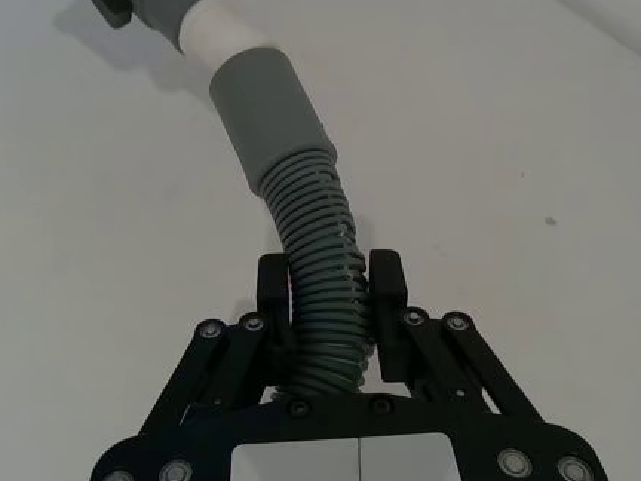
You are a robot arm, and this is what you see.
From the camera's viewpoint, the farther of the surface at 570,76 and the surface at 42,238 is the surface at 570,76.
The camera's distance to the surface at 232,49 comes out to 18 centimetres.
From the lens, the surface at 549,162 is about 28 centimetres away.
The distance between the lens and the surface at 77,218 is 24 centimetres.
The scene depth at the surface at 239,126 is 17 centimetres.
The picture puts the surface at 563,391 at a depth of 22 centimetres.
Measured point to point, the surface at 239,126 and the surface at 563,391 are 15 centimetres apart.
